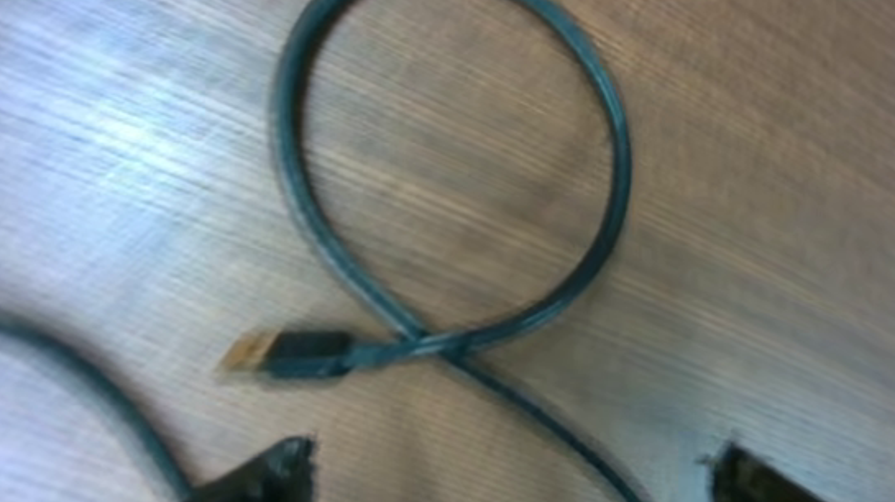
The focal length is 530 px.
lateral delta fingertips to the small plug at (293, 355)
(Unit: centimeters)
left 5.5
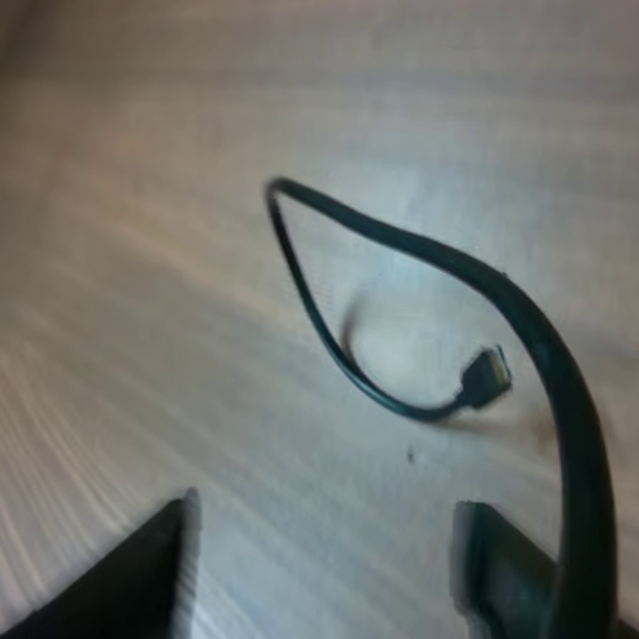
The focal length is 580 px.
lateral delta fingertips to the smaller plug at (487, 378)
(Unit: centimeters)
right 6.1
